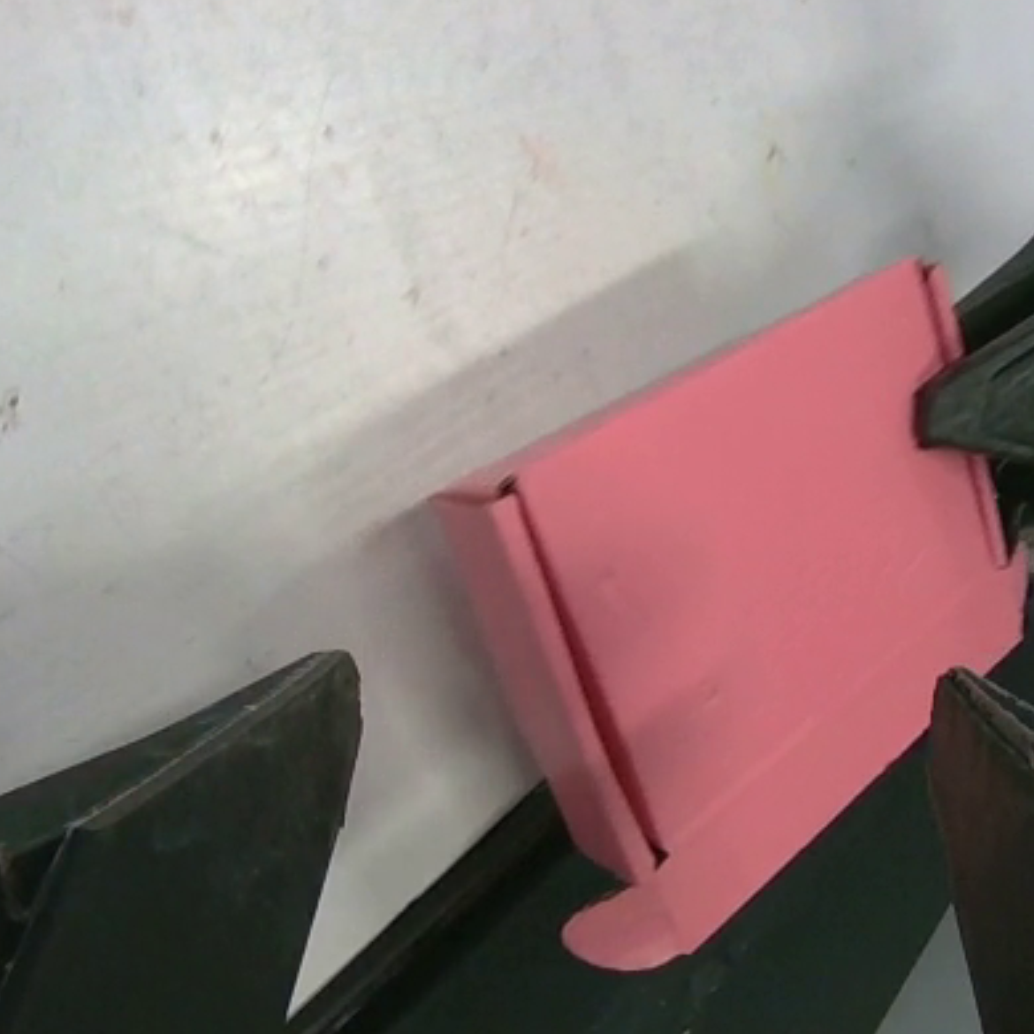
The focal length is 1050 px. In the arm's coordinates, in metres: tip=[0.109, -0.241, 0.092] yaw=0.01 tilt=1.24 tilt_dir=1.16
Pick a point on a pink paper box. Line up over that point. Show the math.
Pink paper box: pixel (727, 579)
Going straight down, the gripper lands at: (346, 690)
Error right in the picture ≈ 0.047 m
Error up in the picture ≈ 0.022 m
Picture right, in the arm's axes = (cos(yaw), sin(yaw)) = (cos(0.01), sin(0.01)) = (1.000, 0.010)
Picture up, in the arm's axes = (-sin(yaw), cos(yaw)) = (-0.010, 1.000)
Move = error right × picture right + error up × picture up = 0.047 × (1.000, 0.010) + 0.022 × (-0.010, 1.000) = (0.047, 0.022) m
Goal = tip + move = (0.109, -0.241) + (0.047, 0.022) = (0.156, -0.219) m
Length of the move = √(0.047² + 0.022²) = 0.052 m
Lined up already (within 0.02 m)? 0.052 ≥ 0.02, so no
